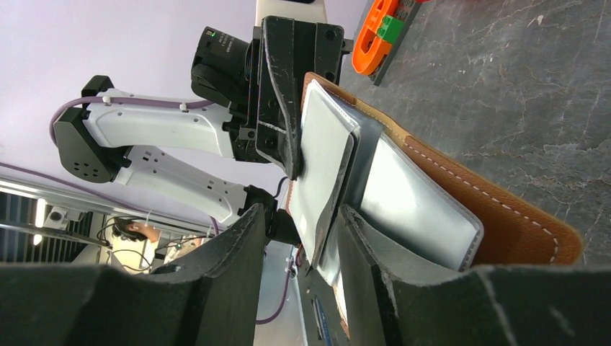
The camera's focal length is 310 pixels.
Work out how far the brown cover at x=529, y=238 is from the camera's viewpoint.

8.4 cm.

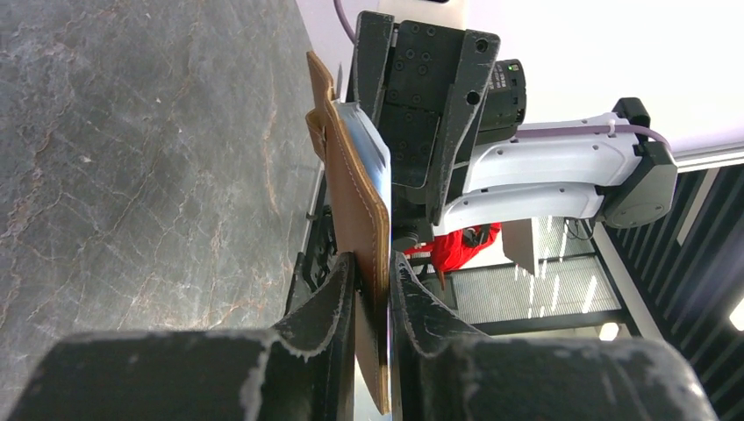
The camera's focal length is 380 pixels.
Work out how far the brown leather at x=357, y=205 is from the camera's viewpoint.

11.5 cm.

